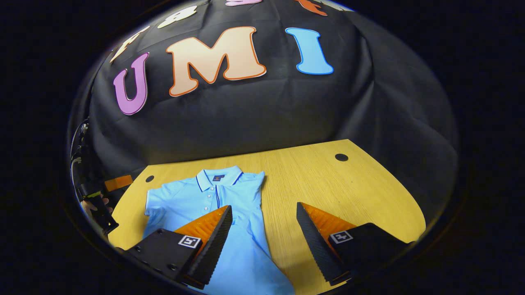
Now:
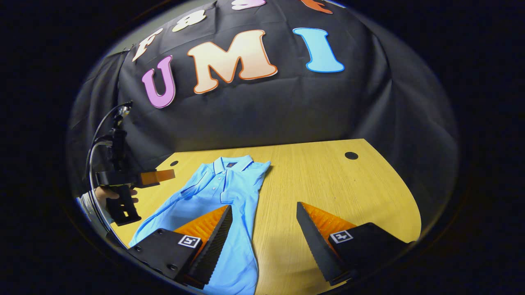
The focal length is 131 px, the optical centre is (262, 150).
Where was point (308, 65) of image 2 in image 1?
[298, 66]
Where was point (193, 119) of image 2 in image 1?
[168, 126]
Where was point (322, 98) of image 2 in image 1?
[310, 101]
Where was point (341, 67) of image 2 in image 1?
[330, 69]
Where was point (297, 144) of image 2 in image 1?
[284, 149]
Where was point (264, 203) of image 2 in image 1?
[269, 219]
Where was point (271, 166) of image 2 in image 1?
[265, 176]
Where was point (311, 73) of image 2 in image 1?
[300, 75]
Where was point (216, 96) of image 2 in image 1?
[195, 99]
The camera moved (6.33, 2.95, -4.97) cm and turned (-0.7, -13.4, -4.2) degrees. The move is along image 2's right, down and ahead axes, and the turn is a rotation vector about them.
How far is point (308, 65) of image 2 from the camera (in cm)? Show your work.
Same point in image 1: (298, 66)
Lens distortion: too large to triangulate
Depth ≈ 37.4 cm
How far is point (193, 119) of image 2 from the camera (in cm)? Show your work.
Same point in image 1: (168, 126)
Lens distortion: too large to triangulate
Depth ≈ 55.0 cm
